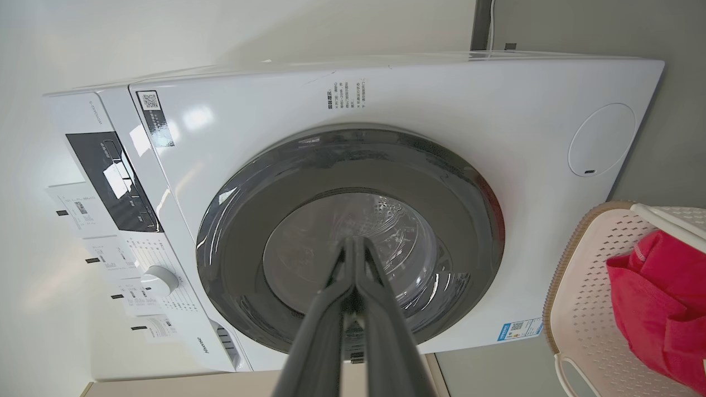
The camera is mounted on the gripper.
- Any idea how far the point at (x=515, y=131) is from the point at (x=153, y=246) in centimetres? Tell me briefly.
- About 49 cm.
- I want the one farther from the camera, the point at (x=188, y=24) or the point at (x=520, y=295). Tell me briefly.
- The point at (x=188, y=24) is further.
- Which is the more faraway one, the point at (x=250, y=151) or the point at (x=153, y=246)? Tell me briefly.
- It would be the point at (x=153, y=246).
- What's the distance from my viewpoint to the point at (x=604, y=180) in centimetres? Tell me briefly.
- Depth: 35 cm.
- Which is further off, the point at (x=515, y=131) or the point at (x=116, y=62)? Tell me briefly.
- the point at (x=116, y=62)
